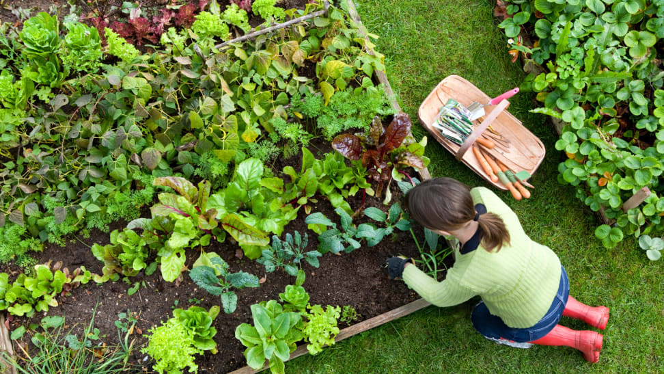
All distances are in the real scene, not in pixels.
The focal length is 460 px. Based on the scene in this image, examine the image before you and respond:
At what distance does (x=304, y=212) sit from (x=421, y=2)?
6.77 ft

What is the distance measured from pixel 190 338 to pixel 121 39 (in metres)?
1.90

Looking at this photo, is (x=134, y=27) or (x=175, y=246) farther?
(x=134, y=27)

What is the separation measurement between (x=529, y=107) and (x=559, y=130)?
11.8 inches

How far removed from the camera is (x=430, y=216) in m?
2.16

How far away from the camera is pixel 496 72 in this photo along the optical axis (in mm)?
3680

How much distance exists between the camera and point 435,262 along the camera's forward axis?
293 cm

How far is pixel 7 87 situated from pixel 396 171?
7.94 ft

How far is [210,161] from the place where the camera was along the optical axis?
2840 millimetres

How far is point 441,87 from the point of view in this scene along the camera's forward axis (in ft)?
11.3

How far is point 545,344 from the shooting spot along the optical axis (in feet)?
10.2

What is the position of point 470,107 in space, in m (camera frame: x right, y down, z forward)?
(1.02, -0.59, 3.37)

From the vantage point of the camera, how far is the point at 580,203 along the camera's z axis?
3422mm

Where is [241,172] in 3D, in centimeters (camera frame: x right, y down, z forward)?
(-52, -8, 261)

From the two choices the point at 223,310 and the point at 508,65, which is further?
the point at 508,65

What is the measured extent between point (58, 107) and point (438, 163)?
2582mm

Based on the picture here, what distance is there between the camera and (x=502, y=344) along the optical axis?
3.14m

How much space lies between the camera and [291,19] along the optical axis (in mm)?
3215

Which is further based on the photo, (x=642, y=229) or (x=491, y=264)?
(x=642, y=229)

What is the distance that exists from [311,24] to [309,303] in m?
1.88

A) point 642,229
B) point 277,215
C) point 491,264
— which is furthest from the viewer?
point 642,229

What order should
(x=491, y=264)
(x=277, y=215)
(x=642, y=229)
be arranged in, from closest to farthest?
1. (x=491, y=264)
2. (x=277, y=215)
3. (x=642, y=229)

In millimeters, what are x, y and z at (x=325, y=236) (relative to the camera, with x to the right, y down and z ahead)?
(-40, 304, 2816)
